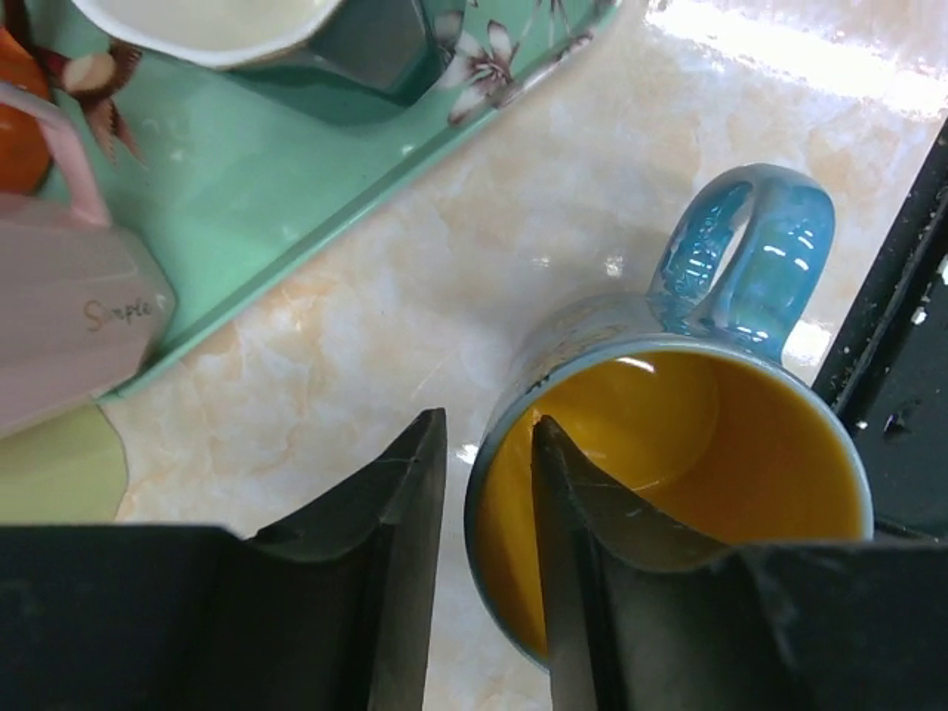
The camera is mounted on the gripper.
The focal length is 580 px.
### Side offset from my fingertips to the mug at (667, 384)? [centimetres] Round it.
7 cm to the right

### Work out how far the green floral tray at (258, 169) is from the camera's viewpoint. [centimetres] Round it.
approximately 23 cm

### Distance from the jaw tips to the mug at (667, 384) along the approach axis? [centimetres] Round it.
approximately 5 cm

